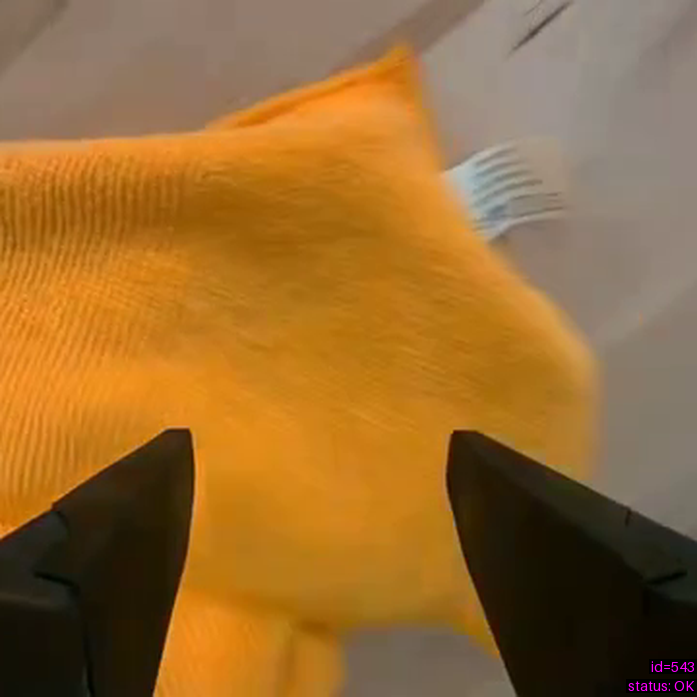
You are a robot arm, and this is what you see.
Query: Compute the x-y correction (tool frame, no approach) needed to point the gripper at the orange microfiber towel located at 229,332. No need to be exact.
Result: The offset is 20 millimeters left and 8 millimeters up.
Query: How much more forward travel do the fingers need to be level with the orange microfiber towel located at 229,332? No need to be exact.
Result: Close to 48 millimeters.
